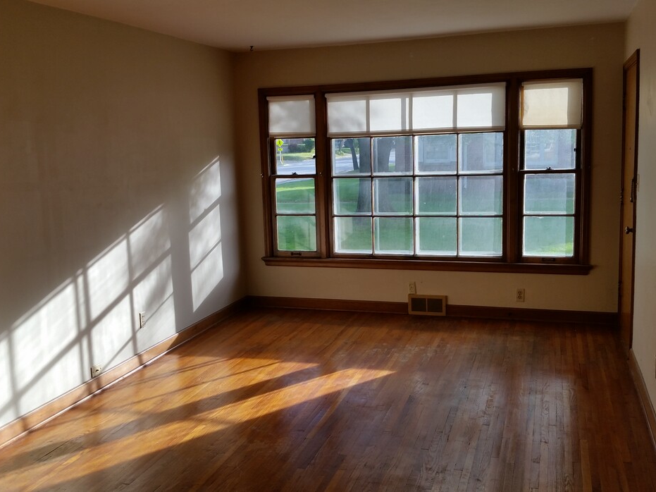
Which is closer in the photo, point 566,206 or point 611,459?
point 611,459

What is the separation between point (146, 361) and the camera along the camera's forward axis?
516 cm

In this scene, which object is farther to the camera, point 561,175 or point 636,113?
point 561,175

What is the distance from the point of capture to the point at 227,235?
648 cm

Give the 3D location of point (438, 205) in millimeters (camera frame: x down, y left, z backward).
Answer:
(-377, -1027, -6247)

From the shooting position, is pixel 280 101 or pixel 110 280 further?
pixel 280 101

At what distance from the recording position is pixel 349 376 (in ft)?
15.5

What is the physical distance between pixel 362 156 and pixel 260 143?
40.7 inches

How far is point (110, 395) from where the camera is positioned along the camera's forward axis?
4516mm

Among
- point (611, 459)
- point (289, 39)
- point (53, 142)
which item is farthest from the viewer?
point (289, 39)

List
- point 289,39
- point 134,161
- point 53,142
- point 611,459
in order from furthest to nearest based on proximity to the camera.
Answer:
point 289,39 → point 134,161 → point 53,142 → point 611,459

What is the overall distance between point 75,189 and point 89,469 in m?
1.83

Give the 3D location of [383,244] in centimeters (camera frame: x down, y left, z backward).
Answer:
(-2, -54, -650)

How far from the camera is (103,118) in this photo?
4.60m

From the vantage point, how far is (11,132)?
12.4ft

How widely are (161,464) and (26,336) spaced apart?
1.19 metres

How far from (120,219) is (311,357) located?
5.86 feet

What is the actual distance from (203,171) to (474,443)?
3523mm

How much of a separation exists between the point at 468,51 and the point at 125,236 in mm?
3367

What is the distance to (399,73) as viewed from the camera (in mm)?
6141

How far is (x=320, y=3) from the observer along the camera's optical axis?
14.4ft

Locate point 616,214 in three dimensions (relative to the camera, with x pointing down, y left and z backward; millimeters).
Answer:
(-264, -2427, -5703)

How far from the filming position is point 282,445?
12.0 ft
